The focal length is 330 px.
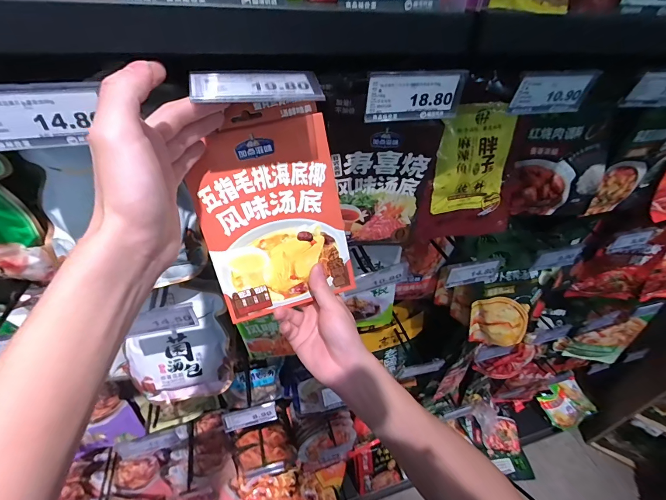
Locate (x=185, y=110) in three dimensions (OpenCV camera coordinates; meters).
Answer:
(-0.109, -0.103, 0.247)

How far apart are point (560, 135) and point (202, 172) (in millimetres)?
560

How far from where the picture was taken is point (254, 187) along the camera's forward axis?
325 mm

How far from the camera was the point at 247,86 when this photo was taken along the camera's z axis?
262mm

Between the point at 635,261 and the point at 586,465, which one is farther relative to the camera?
the point at 586,465

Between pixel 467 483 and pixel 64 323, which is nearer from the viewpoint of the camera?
pixel 64 323

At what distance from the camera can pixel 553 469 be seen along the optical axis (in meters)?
1.542

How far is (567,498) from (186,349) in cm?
182.3

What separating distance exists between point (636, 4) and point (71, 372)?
57.7cm

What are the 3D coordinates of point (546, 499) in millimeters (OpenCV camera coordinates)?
(936, 1094, 1463)

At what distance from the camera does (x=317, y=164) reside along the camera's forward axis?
33.4cm

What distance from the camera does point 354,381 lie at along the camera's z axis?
343mm

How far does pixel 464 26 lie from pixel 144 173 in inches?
11.59

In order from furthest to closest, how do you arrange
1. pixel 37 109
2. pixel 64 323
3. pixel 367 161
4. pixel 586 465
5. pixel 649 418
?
1. pixel 586 465
2. pixel 649 418
3. pixel 367 161
4. pixel 37 109
5. pixel 64 323

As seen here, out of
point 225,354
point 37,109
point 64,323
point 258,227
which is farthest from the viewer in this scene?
point 225,354

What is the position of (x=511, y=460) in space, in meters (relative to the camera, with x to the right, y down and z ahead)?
(0.726, 0.851, 1.353)

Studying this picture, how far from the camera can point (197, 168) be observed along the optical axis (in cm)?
31.1

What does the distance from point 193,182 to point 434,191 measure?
0.356m

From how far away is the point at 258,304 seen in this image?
36.0 cm

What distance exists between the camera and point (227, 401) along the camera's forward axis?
35.39 inches

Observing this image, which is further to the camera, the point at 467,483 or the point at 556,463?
the point at 556,463

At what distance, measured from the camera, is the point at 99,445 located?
81.7 cm

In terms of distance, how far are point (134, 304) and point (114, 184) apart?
7.3 cm
